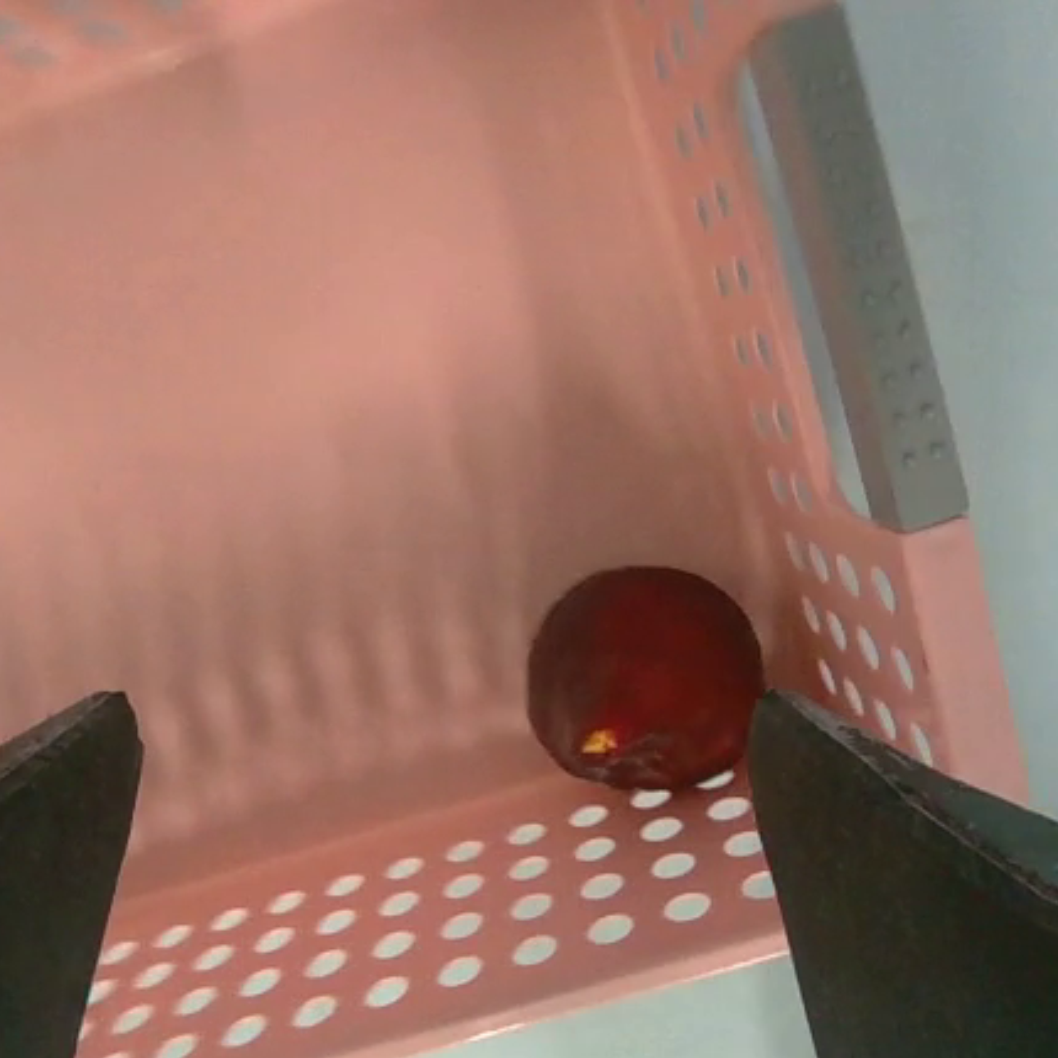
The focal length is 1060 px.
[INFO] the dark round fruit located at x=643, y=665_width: 5.1 cm.
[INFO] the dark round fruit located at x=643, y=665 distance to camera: 22.2 cm.
